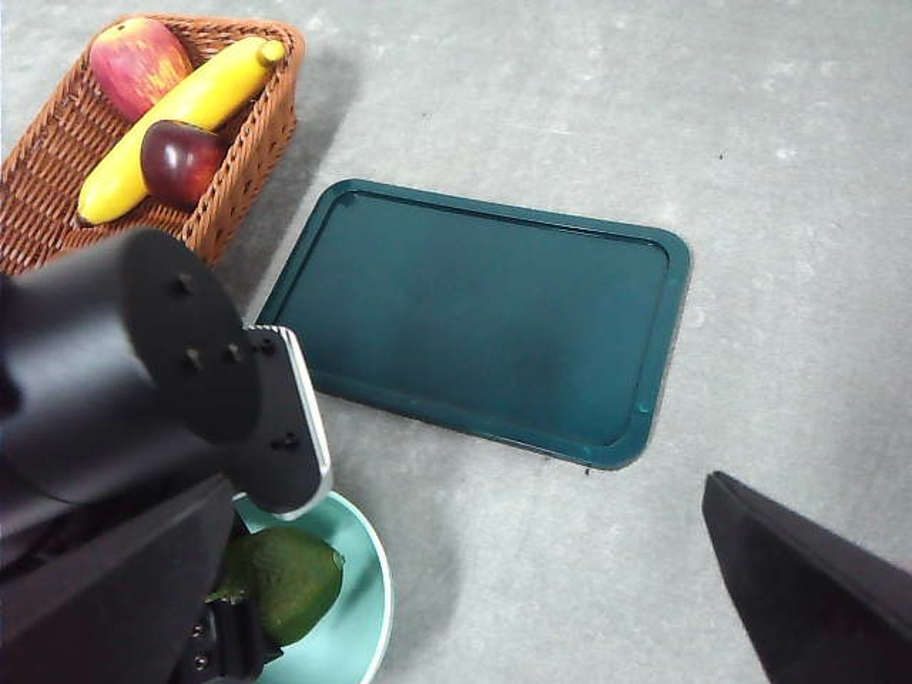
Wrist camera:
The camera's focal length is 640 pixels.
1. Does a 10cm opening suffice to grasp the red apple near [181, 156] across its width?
Yes
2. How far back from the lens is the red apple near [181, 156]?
Depth: 43.8cm.
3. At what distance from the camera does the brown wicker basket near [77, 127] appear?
Estimated at 50.7cm.
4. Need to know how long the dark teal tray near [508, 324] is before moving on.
26.7cm end to end.
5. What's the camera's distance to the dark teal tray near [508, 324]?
Around 41.1cm.
